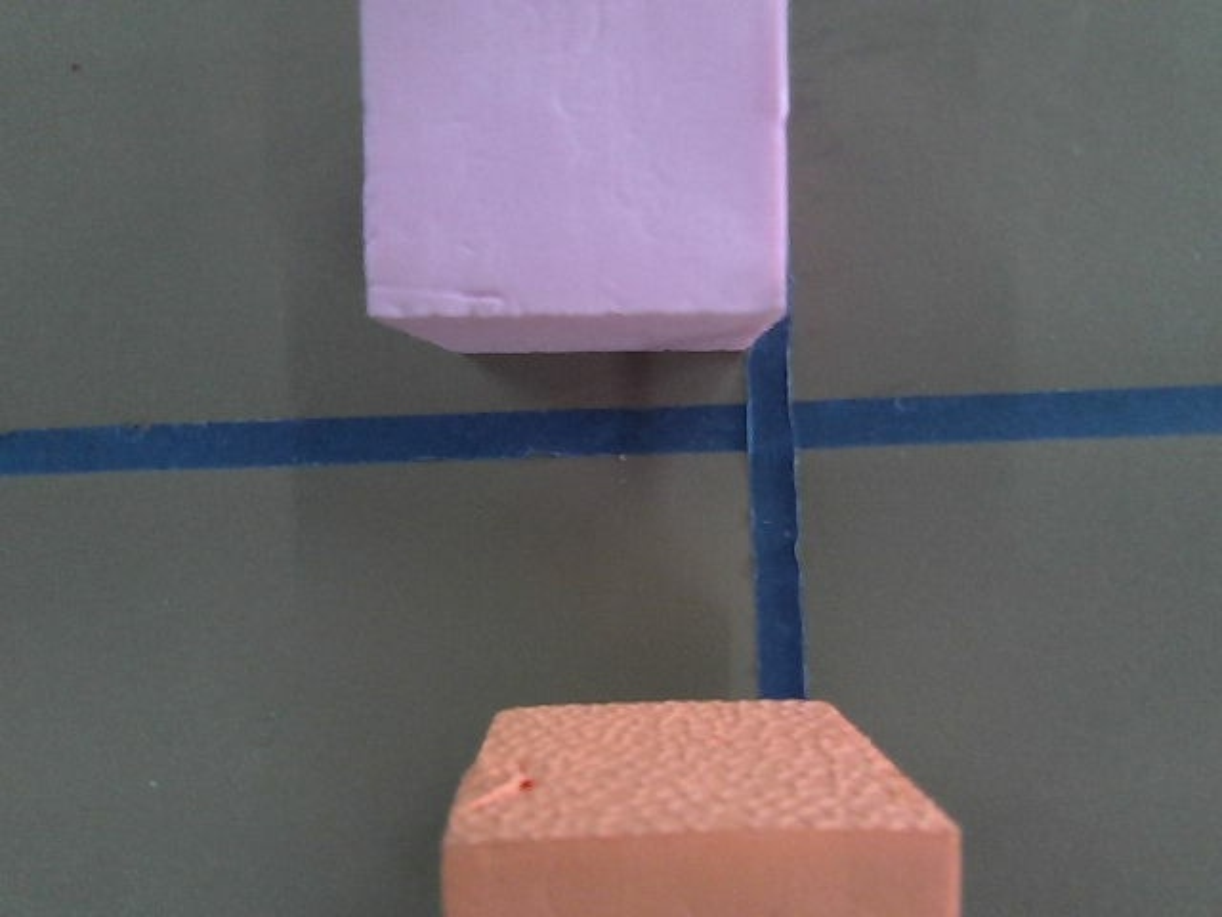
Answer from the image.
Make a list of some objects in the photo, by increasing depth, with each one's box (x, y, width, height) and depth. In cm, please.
pink foam block: [443, 701, 517, 216]; 10.8 cm
pink foam block: [361, 0, 426, 352]; 12.0 cm

